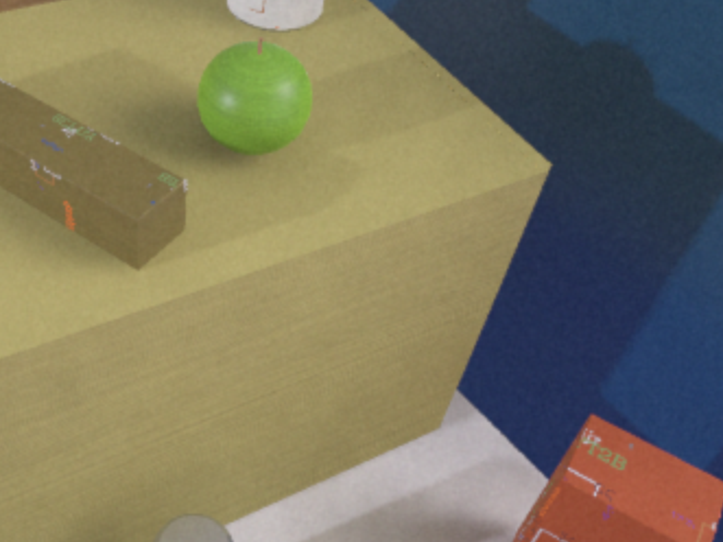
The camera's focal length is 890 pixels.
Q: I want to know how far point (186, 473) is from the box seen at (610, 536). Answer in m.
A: About 0.285 m
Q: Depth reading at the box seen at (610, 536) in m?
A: About 0.616 m
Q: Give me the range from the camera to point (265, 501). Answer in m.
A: About 0.726 m
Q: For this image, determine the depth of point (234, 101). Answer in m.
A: About 0.518 m
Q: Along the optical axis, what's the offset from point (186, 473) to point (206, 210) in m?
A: About -0.095 m
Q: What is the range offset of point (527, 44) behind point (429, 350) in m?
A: About 0.176 m
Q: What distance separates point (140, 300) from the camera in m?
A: About 0.468 m
